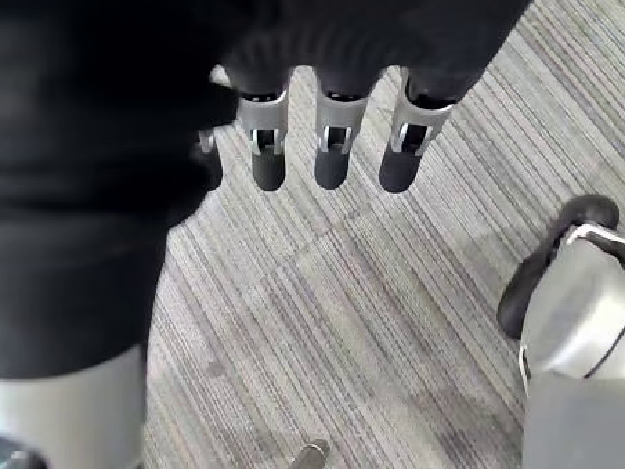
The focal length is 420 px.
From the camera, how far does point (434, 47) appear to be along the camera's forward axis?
91 millimetres

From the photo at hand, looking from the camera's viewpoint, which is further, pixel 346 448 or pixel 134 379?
pixel 346 448

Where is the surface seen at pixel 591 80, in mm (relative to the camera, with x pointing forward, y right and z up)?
(542, 322, 177)

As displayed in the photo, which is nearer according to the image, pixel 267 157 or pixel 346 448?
pixel 267 157

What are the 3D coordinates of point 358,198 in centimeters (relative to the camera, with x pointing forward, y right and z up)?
(60.5, 6.3, 5.0)

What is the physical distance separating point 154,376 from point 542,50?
0.721m

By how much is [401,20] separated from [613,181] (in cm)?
57.1

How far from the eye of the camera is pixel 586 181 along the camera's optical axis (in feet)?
1.789

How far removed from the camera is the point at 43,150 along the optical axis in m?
0.047

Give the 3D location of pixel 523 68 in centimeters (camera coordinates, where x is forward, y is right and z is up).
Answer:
(55.8, 25.3, 20.0)

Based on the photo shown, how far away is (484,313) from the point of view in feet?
1.864

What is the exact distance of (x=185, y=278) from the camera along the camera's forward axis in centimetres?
66.4

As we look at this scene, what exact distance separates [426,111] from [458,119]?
47.2 cm

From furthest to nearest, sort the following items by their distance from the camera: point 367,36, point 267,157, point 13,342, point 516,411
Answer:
point 516,411
point 267,157
point 367,36
point 13,342

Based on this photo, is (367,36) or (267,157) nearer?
(367,36)

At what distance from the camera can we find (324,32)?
0.260ft

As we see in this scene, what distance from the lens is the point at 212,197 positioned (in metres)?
0.660

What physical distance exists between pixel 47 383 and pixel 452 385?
58.8 centimetres

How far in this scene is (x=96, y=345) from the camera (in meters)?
0.062

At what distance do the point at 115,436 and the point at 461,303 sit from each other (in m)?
0.556

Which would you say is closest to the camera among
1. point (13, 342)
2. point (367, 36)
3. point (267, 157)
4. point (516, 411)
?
point (13, 342)

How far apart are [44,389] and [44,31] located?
0.166 feet

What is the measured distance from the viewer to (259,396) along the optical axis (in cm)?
62.7
